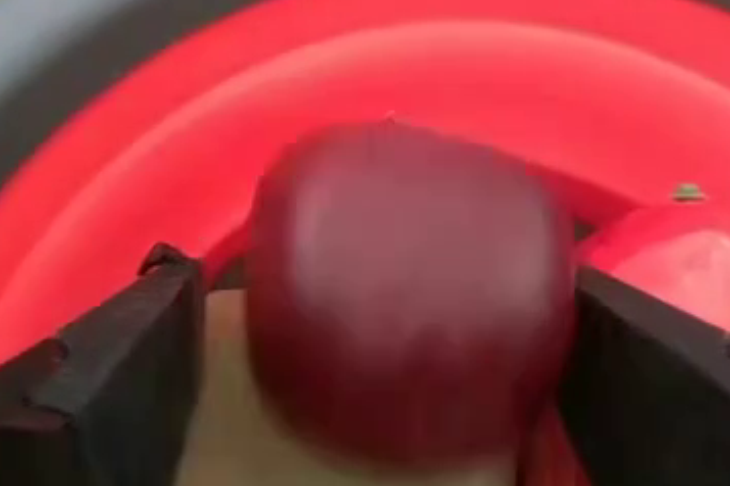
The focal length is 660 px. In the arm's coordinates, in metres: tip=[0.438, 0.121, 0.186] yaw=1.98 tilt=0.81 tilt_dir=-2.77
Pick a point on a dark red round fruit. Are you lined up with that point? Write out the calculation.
Dark red round fruit: pixel (409, 293)
Where the gripper would land, going straight down: (362, 273)
Gap right in the picture ≈ 0.004 m
Gap up in the picture ≈ -0.007 m
Picture right, in the arm's axes = (cos(yaw), sin(yaw)) = (cos(1.98), sin(1.98)) = (-0.398, 0.917)
Picture up, in the arm's axes = (-sin(yaw), cos(yaw)) = (-0.917, -0.398)
Move = gap right * picture right + gap up * picture up = 0.004 * (-0.398, 0.917) + (-0.007) * (-0.917, -0.398) = (0.005, 0.006) m
Target = tip + move = (0.438, 0.121) + (0.005, 0.006) = (0.443, 0.127) m
Distance to move = sqrt(0.005^2 + 0.006^2) = 0.008 m
Lined up (within 0.02 m)? 0.008 < 0.02, so yes
